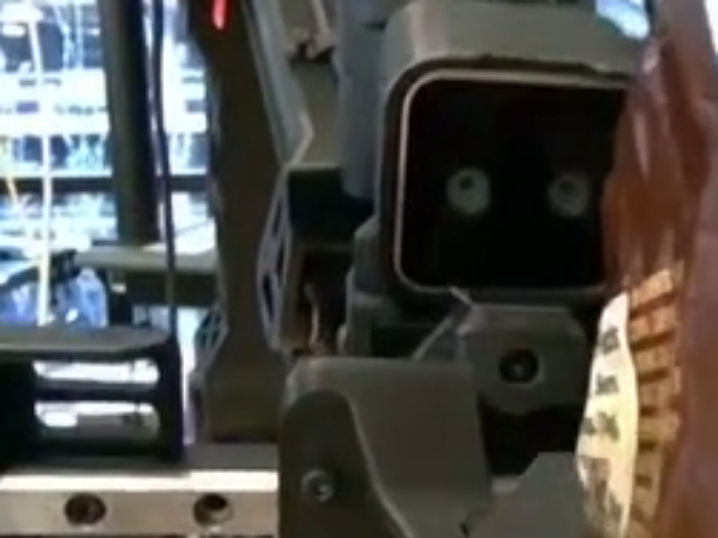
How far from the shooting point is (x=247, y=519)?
159 mm

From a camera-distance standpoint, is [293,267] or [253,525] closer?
[253,525]

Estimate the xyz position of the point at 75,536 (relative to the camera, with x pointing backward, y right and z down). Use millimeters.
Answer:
(-157, -46, 44)

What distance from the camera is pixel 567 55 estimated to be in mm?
160

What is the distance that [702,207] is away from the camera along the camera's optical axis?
0.212ft

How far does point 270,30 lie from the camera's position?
36.8 cm

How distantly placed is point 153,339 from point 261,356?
418 millimetres

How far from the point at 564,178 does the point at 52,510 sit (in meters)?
0.10

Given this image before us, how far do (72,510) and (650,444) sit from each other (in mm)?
114

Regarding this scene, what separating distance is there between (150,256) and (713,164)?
41.02 inches

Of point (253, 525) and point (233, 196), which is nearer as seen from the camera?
point (253, 525)

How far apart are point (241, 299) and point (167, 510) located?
409mm

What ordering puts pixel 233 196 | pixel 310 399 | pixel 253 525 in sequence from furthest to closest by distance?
pixel 233 196
pixel 253 525
pixel 310 399

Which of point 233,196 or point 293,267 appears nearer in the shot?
point 293,267

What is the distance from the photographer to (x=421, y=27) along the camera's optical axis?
0.545ft

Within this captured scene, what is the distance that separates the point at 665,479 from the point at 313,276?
22.0 centimetres

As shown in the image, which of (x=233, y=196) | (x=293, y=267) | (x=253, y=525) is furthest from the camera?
(x=233, y=196)

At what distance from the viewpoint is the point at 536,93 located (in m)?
0.15

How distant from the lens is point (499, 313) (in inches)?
6.72

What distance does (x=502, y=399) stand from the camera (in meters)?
0.16

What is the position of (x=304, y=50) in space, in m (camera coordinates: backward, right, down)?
(-0.358, -0.019, -0.081)

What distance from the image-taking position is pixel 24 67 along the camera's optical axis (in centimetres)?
342.4

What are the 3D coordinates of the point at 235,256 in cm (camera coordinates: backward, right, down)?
(-55.5, -6.9, -0.6)
